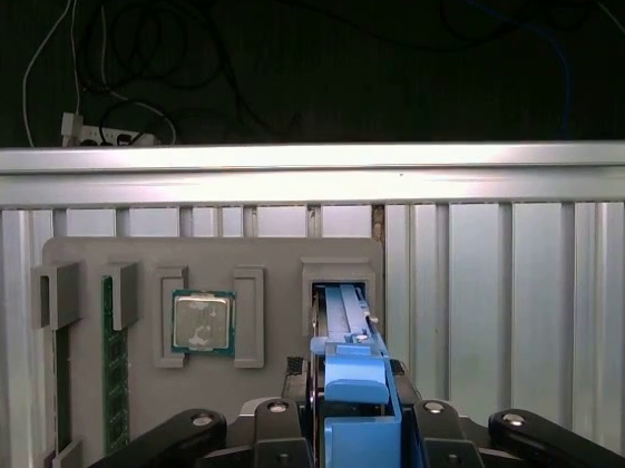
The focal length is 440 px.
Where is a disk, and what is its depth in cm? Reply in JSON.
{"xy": [343, 318], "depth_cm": 17.8}
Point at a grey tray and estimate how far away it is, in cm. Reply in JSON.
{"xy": [270, 257], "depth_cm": 26.6}
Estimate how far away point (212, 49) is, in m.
1.09
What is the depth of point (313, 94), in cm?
109.4
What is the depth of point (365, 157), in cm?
27.3
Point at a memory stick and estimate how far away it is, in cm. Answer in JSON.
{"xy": [109, 362], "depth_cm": 24.8}
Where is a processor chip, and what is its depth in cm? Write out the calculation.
Position in the image: (202, 322)
Opposite edges: (171, 321), (234, 323)
Span in the image = √((234 - 171)² + (323 - 321)²) = 63 px
Physical span ≈ 3.7 cm
Distance from the camera = focal length × physical span / span in the image = 440 × 3.7 / 63 = 25.8 cm
